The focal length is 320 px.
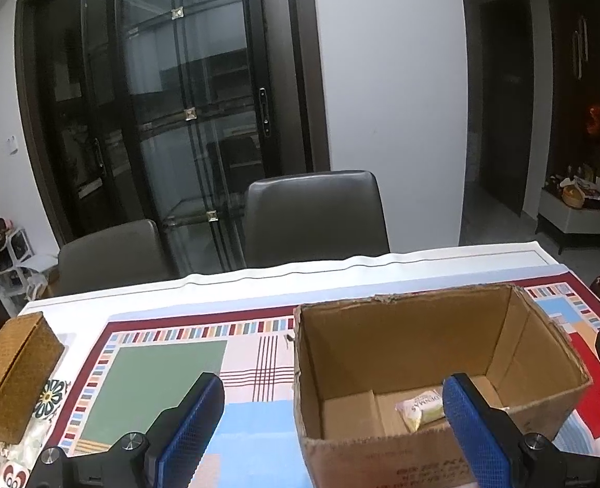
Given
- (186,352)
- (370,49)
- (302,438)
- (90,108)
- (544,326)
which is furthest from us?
(90,108)

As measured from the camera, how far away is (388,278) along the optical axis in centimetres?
57.7

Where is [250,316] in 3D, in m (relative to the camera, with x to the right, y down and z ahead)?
(-0.086, 0.122, 0.531)

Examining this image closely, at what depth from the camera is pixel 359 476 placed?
187mm

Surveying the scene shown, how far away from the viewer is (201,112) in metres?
1.309

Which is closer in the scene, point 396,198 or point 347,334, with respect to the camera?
point 347,334

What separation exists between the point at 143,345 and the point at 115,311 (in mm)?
173

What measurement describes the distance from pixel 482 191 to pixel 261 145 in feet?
8.662

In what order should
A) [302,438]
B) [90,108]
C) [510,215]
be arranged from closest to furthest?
[302,438] → [90,108] → [510,215]

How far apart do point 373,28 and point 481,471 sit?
1.329 metres

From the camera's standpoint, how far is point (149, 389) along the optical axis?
0.406 m

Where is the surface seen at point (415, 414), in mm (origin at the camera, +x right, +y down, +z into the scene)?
(120, 178, 286)

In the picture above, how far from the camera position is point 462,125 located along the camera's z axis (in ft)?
3.809

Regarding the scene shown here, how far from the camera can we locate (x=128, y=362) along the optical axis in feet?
1.517

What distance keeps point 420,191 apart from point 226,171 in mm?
873

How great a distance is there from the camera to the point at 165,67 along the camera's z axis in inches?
47.41

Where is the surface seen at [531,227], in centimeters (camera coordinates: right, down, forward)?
(191.6, -20.9, 217.2)

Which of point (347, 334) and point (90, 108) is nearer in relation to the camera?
point (347, 334)

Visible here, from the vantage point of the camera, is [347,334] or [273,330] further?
[273,330]

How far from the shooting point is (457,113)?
3.741 ft

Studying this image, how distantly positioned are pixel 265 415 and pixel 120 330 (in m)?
0.375

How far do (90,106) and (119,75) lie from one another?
24.7cm

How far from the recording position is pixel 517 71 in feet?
6.672
